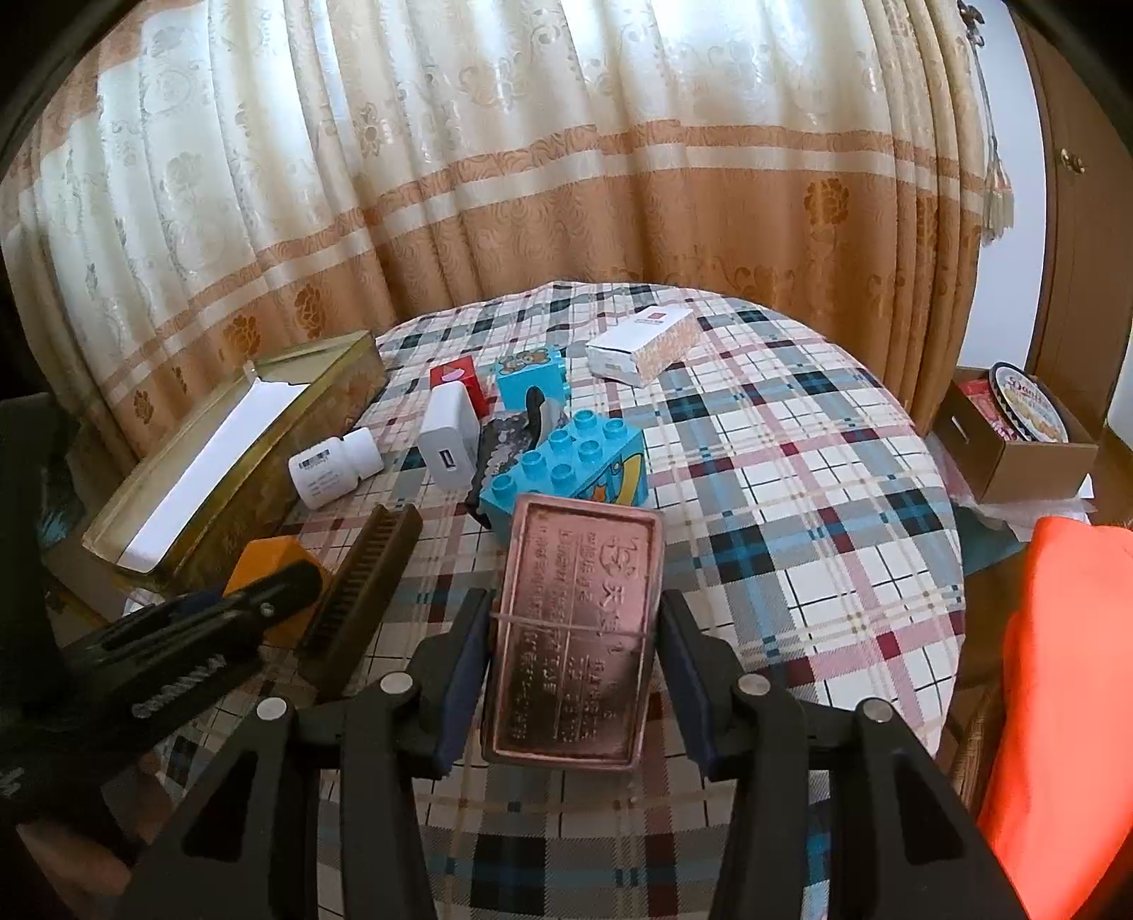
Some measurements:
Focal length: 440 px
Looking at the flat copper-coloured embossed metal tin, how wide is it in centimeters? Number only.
4.2
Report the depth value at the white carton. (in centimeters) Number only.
26.0
